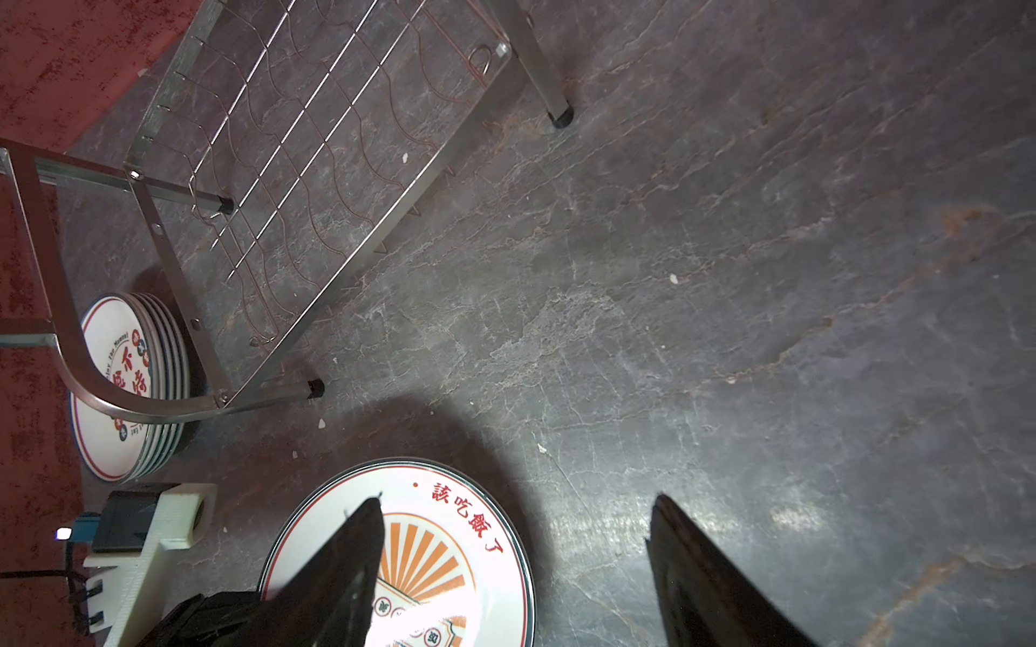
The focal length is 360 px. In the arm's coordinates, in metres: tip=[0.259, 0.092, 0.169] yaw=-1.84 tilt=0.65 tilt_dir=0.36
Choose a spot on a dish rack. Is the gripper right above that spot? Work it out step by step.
Dish rack: at (318, 104)
Going straight down, the gripper lands at: (613, 411)
Offset right in the image ≈ -0.274 m
Offset up in the image ≈ 0.256 m
Image right, in the arm's axes = (cos(yaw), sin(yaw)) = (cos(-1.84), sin(-1.84)) = (-0.266, -0.964)
Image up, in the arm's axes = (-sin(yaw), cos(yaw)) = (0.964, -0.266)
Move = offset right × image right + offset up × image up = -0.274 × (-0.266, -0.964) + 0.256 × (0.964, -0.266) = (0.320, 0.196) m
Target = tip + move = (0.259, 0.092) + (0.320, 0.196) = (0.579, 0.288) m
Distance to move = √(0.320² + 0.196²) = 0.375 m
Lined up (within 0.02 m)? 0.375 ≥ 0.02, so no
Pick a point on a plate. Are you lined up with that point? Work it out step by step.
Plate: at (455, 580)
Going straight down, the gripper lands at: (613, 411)
Offset right in the image ≈ -0.109 m
Offset up in the image ≈ -0.117 m
Image right, in the arm's axes = (cos(yaw), sin(yaw)) = (cos(-1.84), sin(-1.84)) = (-0.266, -0.964)
Image up, in the arm's axes = (-sin(yaw), cos(yaw)) = (0.964, -0.266)
Move = offset right × image right + offset up × image up = -0.109 × (-0.266, -0.964) + (-0.117) × (0.964, -0.266) = (-0.084, 0.136) m
Target = tip + move = (0.259, 0.092) + (-0.084, 0.136) = (0.175, 0.228) m
Distance to move = √((-0.084)² + 0.136²) = 0.160 m
Lined up (within 0.02 m)? 0.160 ≥ 0.02, so no
